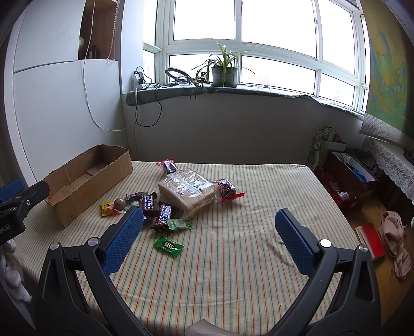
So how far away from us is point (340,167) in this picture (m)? 0.603 m
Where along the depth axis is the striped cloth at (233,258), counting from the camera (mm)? 210 mm
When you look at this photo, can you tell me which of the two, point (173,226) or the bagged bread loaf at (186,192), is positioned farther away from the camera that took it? The bagged bread loaf at (186,192)
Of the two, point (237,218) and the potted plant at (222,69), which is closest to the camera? Point (237,218)
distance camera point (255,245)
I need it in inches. 9.0 in
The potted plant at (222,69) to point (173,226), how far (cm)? 71.4 cm
